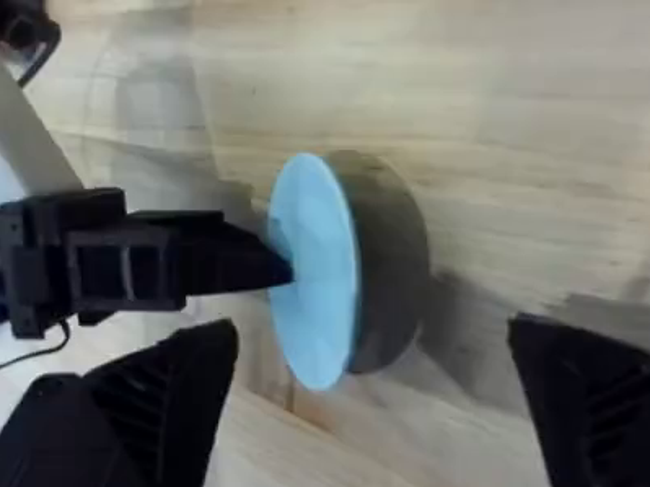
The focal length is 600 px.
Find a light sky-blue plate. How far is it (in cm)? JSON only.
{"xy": [313, 236], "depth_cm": 28.9}
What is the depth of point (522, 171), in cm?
23.7
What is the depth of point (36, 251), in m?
0.270
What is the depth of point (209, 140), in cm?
37.1
